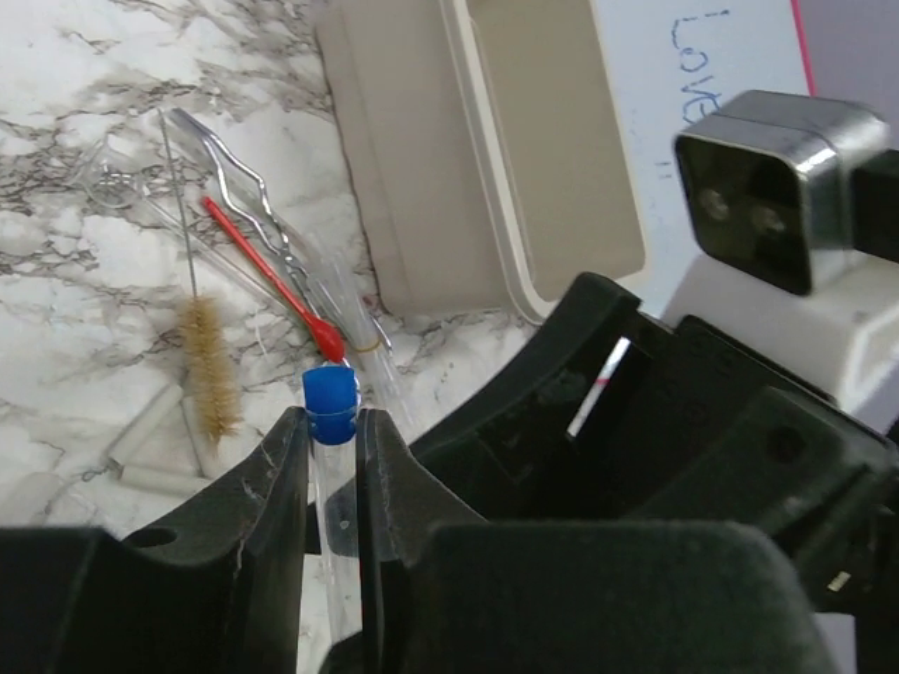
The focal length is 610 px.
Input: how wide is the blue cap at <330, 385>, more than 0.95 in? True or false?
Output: false
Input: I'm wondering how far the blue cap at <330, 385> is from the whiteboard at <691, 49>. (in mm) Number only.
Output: 685
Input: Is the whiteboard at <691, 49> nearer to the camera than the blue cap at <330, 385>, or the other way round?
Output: blue cap
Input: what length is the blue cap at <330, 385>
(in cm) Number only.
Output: 1.8
